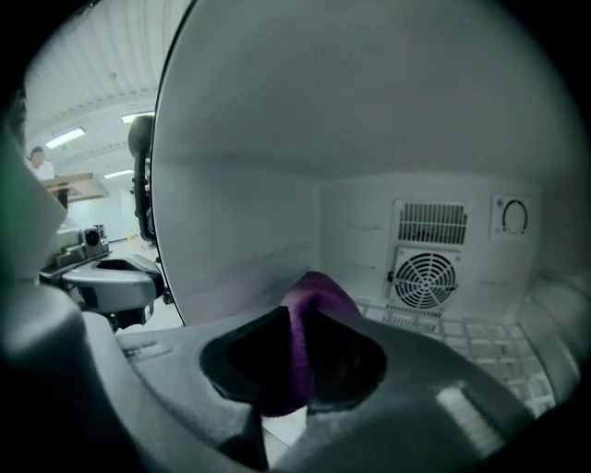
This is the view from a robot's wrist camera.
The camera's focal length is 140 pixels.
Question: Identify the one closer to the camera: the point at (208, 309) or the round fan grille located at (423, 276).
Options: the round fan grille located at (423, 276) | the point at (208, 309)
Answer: the point at (208, 309)

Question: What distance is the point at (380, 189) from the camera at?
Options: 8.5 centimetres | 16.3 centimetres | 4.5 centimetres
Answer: 16.3 centimetres

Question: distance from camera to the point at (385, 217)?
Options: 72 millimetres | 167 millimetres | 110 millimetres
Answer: 167 millimetres

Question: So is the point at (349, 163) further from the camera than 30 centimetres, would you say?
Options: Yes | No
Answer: No

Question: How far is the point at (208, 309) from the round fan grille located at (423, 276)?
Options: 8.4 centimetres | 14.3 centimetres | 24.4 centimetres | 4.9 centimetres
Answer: 24.4 centimetres

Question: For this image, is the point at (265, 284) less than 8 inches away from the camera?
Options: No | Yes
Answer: Yes

